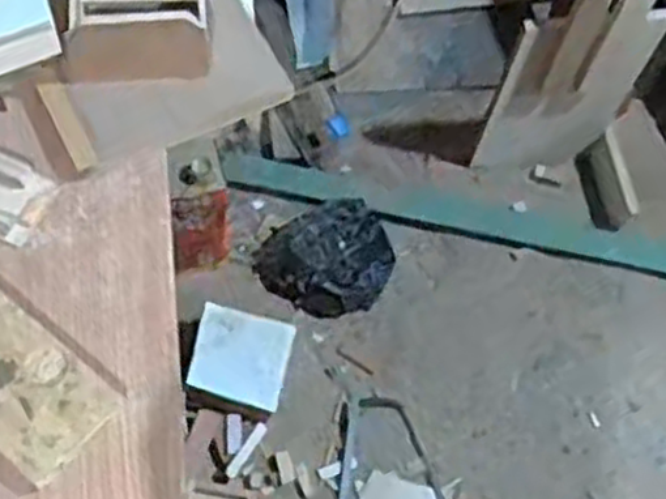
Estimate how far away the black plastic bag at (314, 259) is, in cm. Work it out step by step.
Opposite edges: (252, 258), (395, 258)
True size ~ 24.6 cm
Apparent size = 395 - 252 = 143 px
Focal length ~ 950 px
Distance from the camera = focal length * true size / apparent size = 950 * 24.6 / 143 = 163.4 cm
